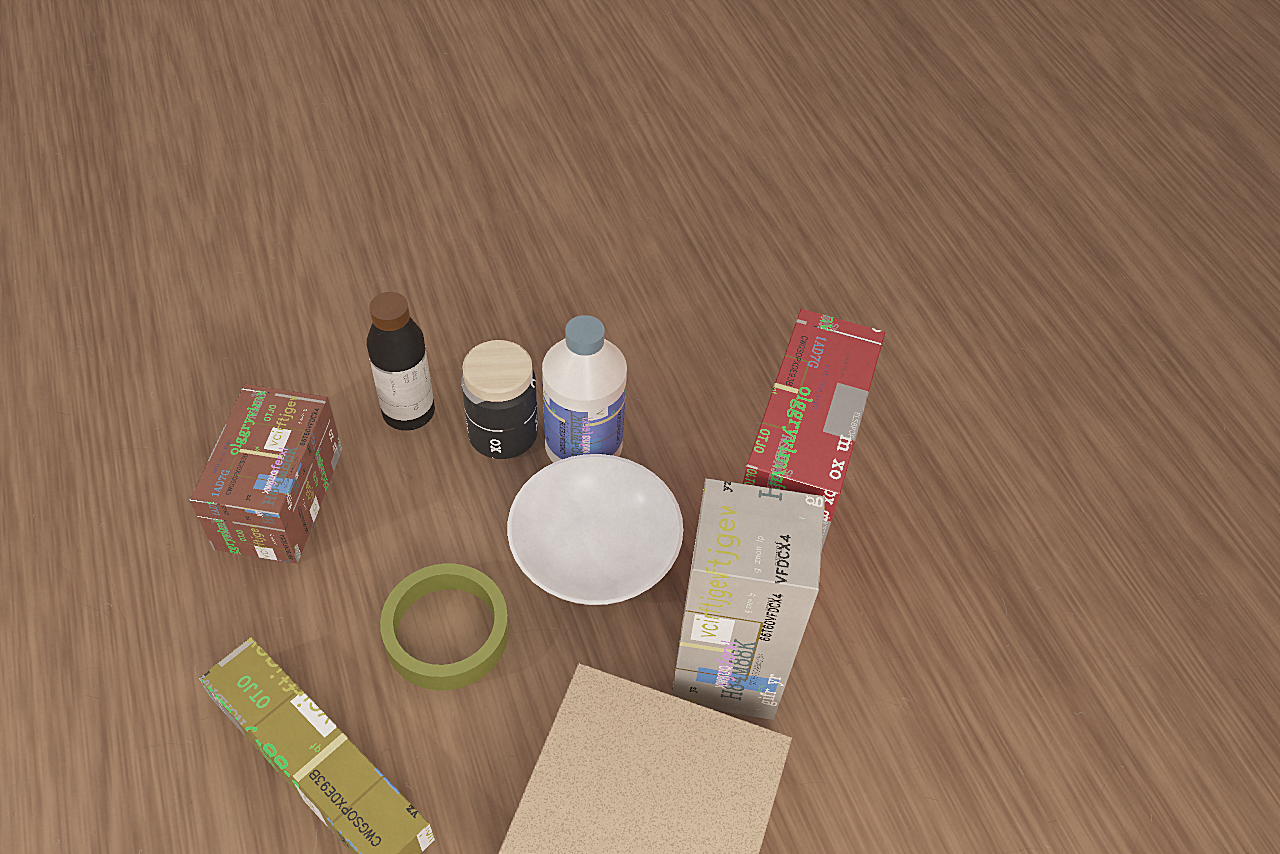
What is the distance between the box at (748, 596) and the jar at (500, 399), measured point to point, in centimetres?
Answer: 29.9
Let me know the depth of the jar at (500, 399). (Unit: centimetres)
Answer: 92.3
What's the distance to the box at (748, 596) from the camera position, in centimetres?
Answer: 72.0
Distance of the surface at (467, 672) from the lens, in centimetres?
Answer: 85.1
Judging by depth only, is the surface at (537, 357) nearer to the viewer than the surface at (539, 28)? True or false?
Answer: true
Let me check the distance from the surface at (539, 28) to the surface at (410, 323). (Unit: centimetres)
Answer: 58.4
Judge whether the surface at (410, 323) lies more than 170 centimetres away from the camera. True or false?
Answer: false
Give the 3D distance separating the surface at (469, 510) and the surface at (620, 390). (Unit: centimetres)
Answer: 16.4
